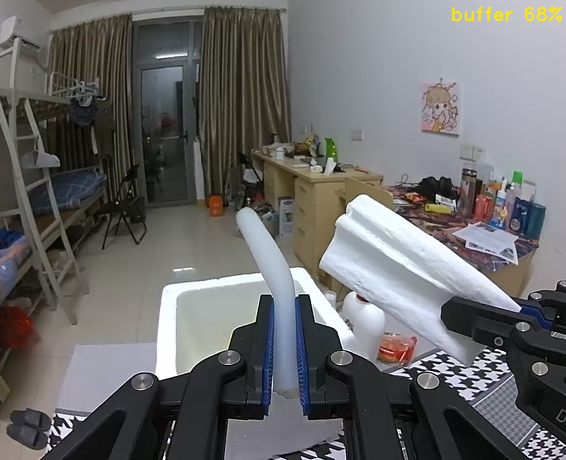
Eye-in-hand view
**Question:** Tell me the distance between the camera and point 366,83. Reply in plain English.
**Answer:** The estimated depth of point 366,83 from the camera is 1.94 metres.

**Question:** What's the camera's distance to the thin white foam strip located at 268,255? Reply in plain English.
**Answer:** The z-distance from the camera to the thin white foam strip located at 268,255 is 0.13 metres.

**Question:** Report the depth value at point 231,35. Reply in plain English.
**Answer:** As far as I can tell, point 231,35 is 3.01 metres from the camera.

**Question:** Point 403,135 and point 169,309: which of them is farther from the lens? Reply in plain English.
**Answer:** Of point 403,135 and point 169,309, the one sitting further away is point 403,135.

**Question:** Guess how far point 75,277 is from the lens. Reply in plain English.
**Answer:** Looking through the camera, point 75,277 is about 1.87 metres away.

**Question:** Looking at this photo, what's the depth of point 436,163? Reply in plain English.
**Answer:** Measured from the camera, point 436,163 is 1.45 metres away.

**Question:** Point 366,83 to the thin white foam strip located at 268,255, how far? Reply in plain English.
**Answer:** Taking depth into account, point 366,83 and the thin white foam strip located at 268,255 are 2.26 metres apart.

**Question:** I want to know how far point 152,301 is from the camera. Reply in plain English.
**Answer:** The estimated depth of point 152,301 from the camera is 1.71 metres.

